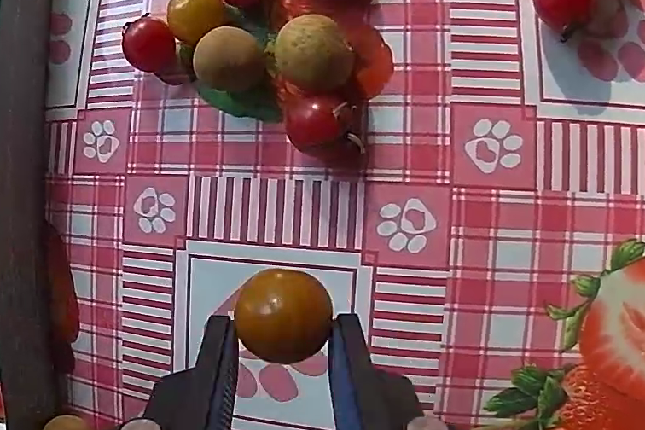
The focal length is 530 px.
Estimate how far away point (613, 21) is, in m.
0.150
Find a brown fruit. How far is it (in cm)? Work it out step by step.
Location: (229, 55)
Opposite edges: (192, 59), (264, 59)
Apparent size = 264 - 192 = 72 px
Real size: about 2.5 cm
Depth = focal length * real size / apparent size = 530 * 2.5 / 72 = 18.4 cm
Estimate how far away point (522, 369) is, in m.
0.157
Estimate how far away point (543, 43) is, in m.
0.158
